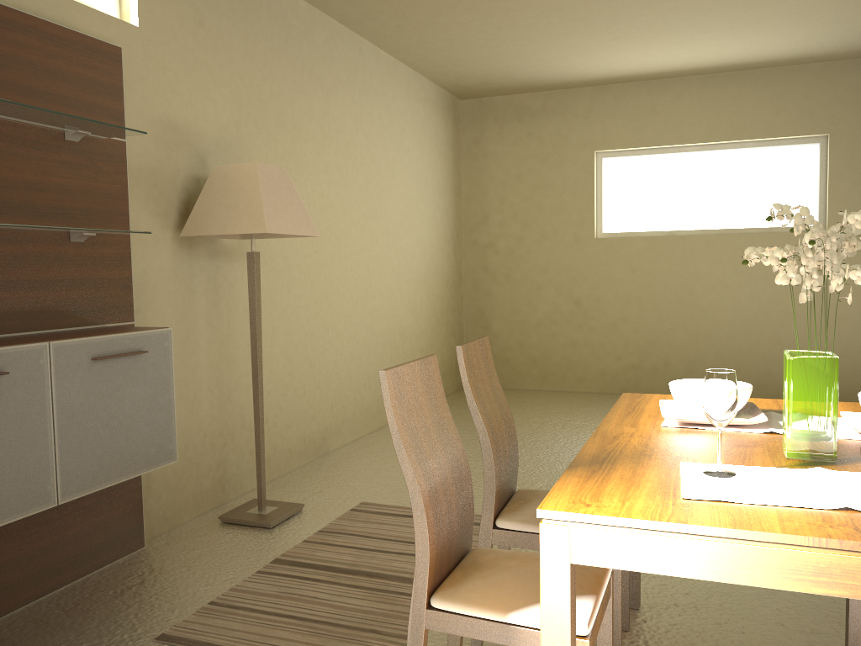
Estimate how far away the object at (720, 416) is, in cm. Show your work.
Edges: (720, 368), (720, 478)
Real size ~ 24.3 cm
Apparent size = 478 - 368 = 110 px
Focal length ~ 750 px
Distance from the camera = focal length * real size / apparent size = 750 * 24.3 / 110 = 165.7 cm
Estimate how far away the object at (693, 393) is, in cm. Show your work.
Edges: (670, 393), (751, 393)
Real size ~ 24.0 cm
Apparent size = 751 - 670 = 81 px
Distance from the camera = focal length * real size / apparent size = 750 * 24.0 / 81 = 222.2 cm
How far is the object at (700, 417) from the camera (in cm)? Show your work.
Edges: (661, 413), (768, 417)
Real size ~ 31.9 cm
Apparent size = sqrt((768 - 661)**2 + (417 - 413)**2) = 107 px
Distance from the camera = focal length * real size / apparent size = 750 * 31.9 / 107 = 223.6 cm
